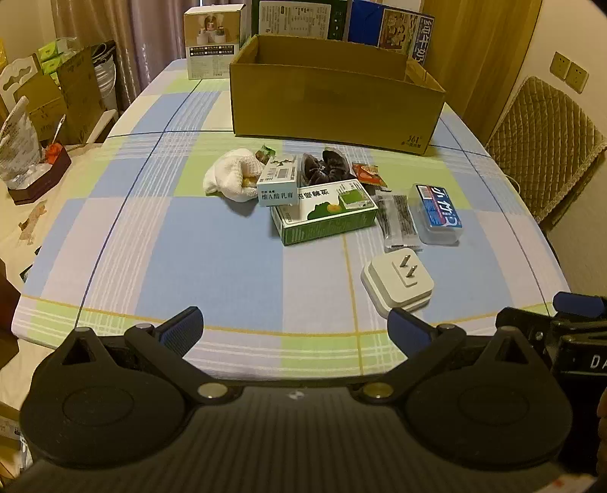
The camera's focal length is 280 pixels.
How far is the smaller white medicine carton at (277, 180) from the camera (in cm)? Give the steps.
Physical span ≈ 3.9 cm
Opposite edges: (258, 180), (297, 180)
Apparent span = 297 - 258 = 39 px
Distance = focal length · physical span / apparent span = 280 · 3.9 / 39 = 28.0 cm
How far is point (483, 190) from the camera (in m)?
0.421
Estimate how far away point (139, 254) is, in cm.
29.0
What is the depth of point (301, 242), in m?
0.319
